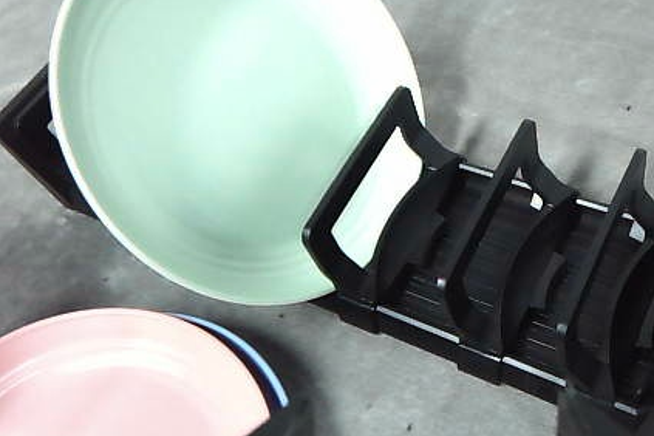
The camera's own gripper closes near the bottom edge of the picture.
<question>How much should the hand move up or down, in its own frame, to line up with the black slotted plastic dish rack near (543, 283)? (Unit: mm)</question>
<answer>77 millimetres down</answer>
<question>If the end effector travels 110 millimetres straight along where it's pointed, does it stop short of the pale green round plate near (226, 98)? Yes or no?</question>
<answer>yes</answer>
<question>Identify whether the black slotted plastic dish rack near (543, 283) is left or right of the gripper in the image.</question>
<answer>right</answer>
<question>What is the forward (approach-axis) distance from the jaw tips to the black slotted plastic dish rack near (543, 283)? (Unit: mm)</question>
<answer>231 millimetres</answer>
